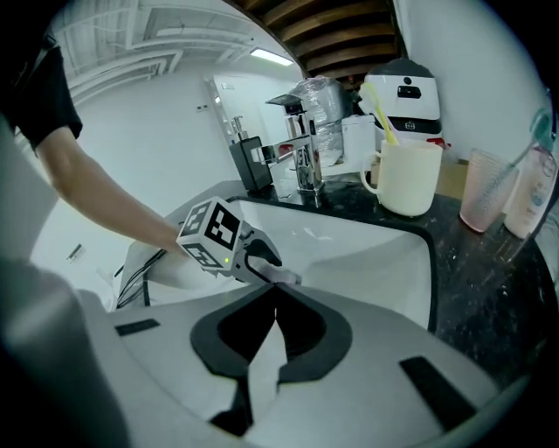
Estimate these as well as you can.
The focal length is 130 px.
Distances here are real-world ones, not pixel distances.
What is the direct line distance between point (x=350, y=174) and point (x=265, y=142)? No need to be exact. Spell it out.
two thousand four hundred nine millimetres
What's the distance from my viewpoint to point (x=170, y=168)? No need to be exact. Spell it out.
one thousand four hundred seventy-seven millimetres
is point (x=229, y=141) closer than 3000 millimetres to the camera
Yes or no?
yes
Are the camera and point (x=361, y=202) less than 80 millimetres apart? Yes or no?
no
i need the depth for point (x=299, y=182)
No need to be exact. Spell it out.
two hundred seventy-three millimetres
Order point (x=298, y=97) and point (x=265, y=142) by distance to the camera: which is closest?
point (x=298, y=97)
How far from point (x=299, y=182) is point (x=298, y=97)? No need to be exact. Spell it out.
one hundred fifty-eight millimetres
